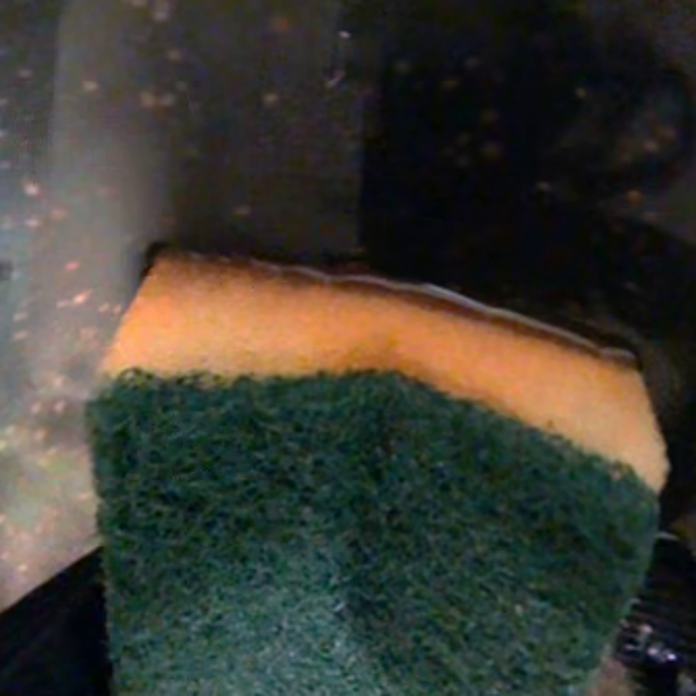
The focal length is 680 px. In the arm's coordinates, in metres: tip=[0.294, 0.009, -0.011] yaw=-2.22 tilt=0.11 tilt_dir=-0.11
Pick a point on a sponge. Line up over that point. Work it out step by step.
Sponge: at (368, 510)
Where the gripper would land: (384, 562)
Gap right in the image ~ -0.001 m
Gap up in the image ~ 0.022 m
Image right, in the arm's axes = (cos(yaw), sin(yaw)) = (cos(-2.22), sin(-2.22)) = (-0.605, -0.797)
Image up, in the arm's axes = (-sin(yaw), cos(yaw)) = (0.797, -0.605)
Move = gap right * image right + gap up * image up = -0.001 * (-0.605, -0.797) + 0.022 * (0.797, -0.605) = (0.018, -0.013) m
Goal = tip + move = (0.294, 0.009) + (0.018, -0.013) = (0.312, -0.004) m
Length of the move = sqrt(0.018**2 + (-0.013)**2) = 0.022 m
Already lined up (within 0.02 m)? 0.022 >= 0.02, so no
